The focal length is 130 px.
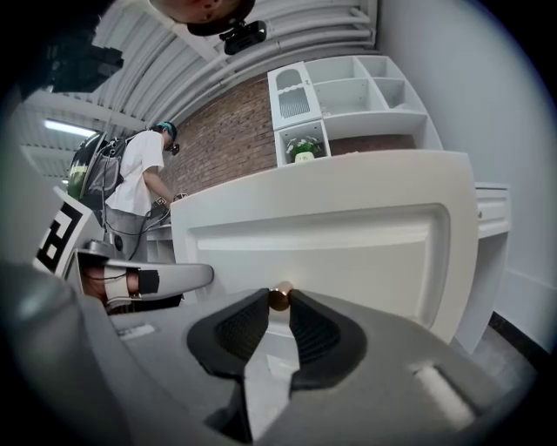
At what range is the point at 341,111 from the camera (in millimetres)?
771

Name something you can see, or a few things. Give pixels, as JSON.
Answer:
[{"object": "small brass knob", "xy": [279, 298]}]

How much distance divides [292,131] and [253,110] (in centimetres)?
81.4

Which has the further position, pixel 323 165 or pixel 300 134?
pixel 300 134

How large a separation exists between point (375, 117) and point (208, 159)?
1.56 metres

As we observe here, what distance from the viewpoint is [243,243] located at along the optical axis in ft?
0.40

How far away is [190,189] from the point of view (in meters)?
1.42

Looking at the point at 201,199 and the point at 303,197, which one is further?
the point at 201,199

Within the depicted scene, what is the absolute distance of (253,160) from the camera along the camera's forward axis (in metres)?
1.11

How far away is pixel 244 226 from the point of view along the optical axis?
0.12 m

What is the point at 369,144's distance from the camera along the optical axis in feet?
2.57

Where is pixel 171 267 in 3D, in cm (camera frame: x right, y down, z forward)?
(-9.6, 4.0, 9.6)

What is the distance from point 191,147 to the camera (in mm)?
1424

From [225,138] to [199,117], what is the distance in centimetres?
81.5

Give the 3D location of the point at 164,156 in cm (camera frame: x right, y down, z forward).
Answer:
(-196.1, -116.3, 170.2)

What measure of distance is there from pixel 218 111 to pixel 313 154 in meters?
1.47

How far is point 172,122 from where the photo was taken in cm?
147.0

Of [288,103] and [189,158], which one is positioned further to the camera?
[189,158]
